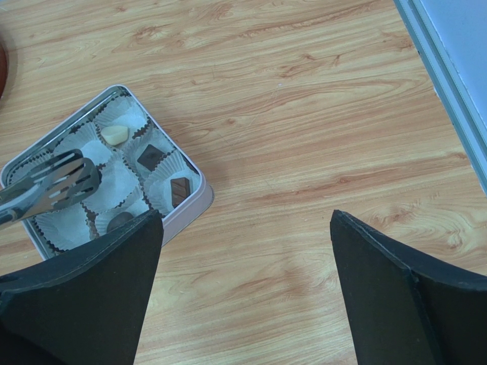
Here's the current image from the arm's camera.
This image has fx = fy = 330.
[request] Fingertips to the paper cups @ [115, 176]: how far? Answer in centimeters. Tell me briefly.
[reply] Looks like 28.6cm.
